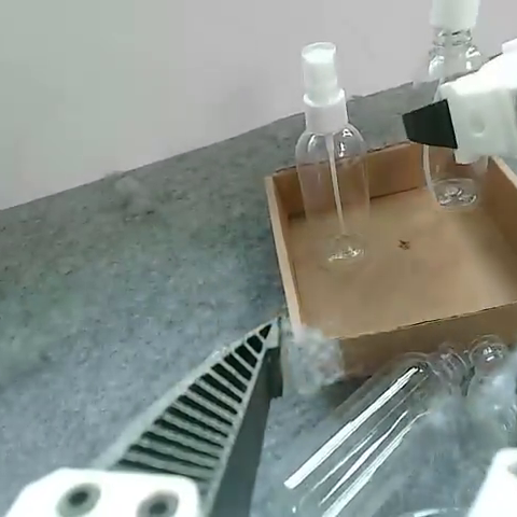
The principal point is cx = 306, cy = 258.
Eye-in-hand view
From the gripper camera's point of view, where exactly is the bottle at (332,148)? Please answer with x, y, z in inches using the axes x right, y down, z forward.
0.6, -2.4, 10.6

